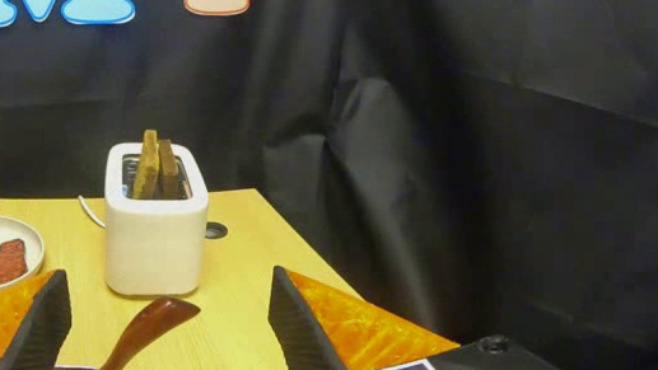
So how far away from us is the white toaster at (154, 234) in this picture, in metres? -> 0.428 metres
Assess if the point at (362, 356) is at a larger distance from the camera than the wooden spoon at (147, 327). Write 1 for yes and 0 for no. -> 0
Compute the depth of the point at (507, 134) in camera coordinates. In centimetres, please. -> 74.7 centimetres
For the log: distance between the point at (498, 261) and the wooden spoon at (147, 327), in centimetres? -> 73.8 centimetres
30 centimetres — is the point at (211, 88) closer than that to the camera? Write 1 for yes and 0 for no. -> 0
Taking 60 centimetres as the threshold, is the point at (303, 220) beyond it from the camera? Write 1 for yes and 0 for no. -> 1
